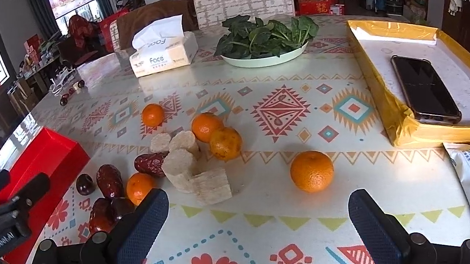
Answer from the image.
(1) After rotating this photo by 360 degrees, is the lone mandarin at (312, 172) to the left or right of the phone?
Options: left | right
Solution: left
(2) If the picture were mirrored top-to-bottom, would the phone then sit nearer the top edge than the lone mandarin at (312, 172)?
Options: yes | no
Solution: no
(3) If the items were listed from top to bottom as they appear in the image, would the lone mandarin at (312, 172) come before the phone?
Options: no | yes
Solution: no
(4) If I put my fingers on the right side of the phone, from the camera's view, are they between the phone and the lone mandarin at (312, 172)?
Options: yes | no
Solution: no
